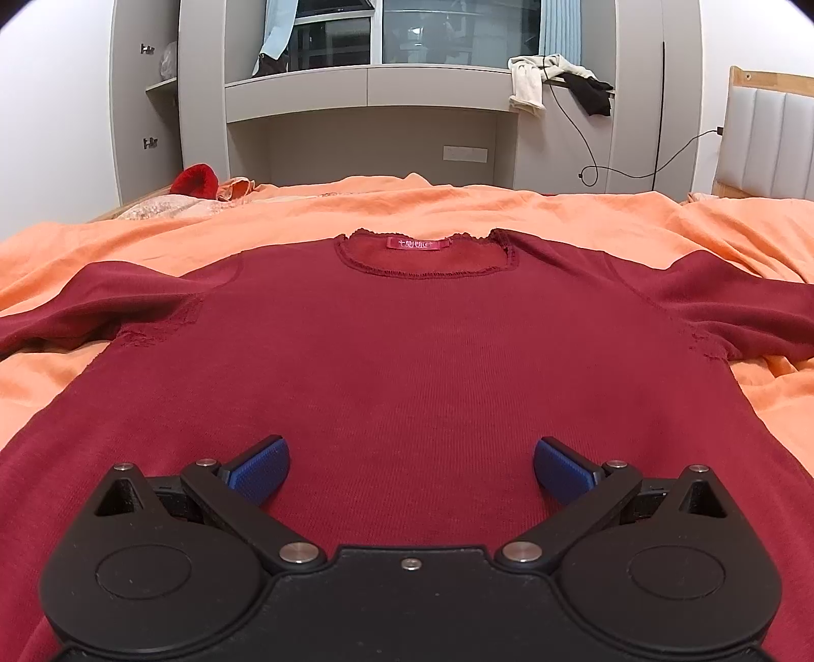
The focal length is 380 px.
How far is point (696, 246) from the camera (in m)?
0.373
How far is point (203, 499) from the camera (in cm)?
7.6
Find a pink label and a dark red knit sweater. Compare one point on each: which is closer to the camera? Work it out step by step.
Pink label: at (394, 242), depth: about 34.1 cm
Dark red knit sweater: at (411, 378), depth: about 18.4 cm
Comparison: 18.4 < 34.1
Answer: dark red knit sweater
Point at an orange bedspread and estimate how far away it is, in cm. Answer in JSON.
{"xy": [725, 230], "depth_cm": 42.5}
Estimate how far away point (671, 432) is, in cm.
14.5
